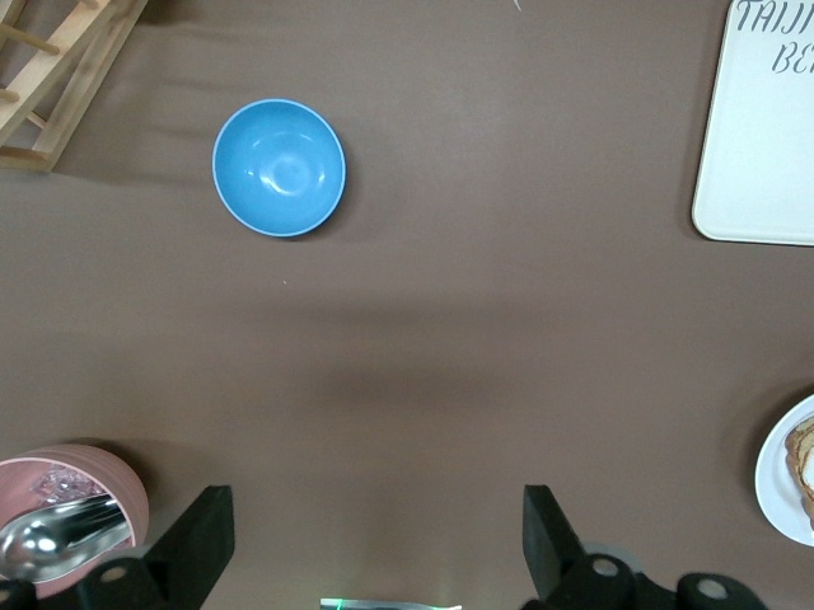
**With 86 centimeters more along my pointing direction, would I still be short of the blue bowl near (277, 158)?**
no

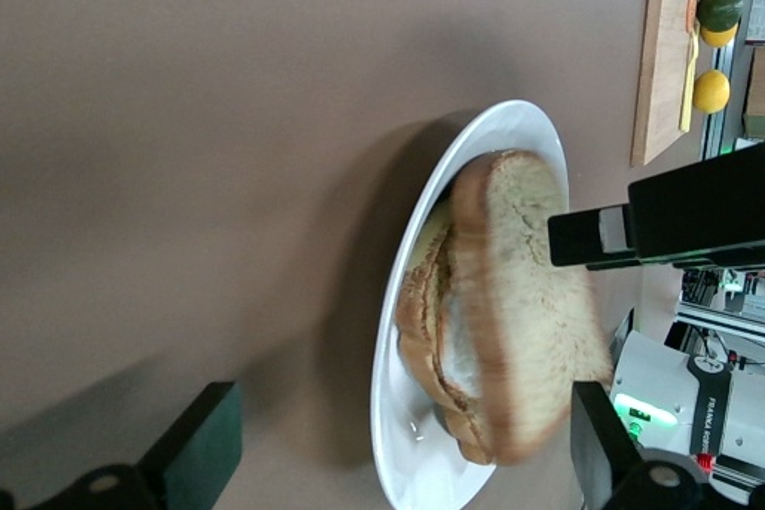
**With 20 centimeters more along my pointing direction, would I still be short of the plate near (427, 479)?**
no

